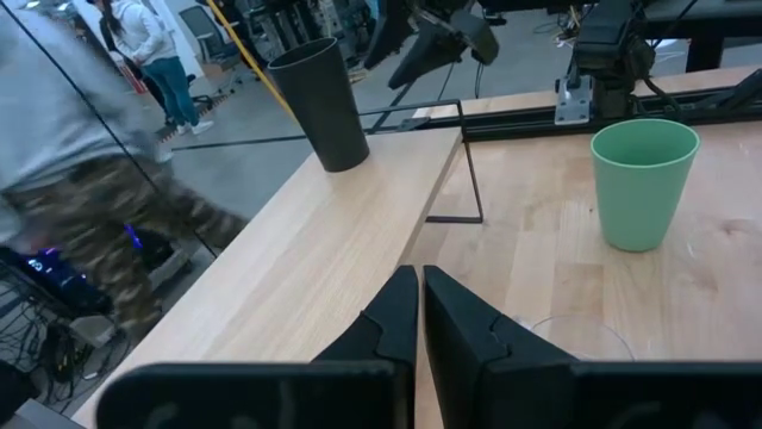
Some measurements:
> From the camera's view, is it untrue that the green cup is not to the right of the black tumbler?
yes
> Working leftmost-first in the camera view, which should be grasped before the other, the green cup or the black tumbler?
the black tumbler
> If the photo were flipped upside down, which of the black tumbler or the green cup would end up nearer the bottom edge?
the black tumbler
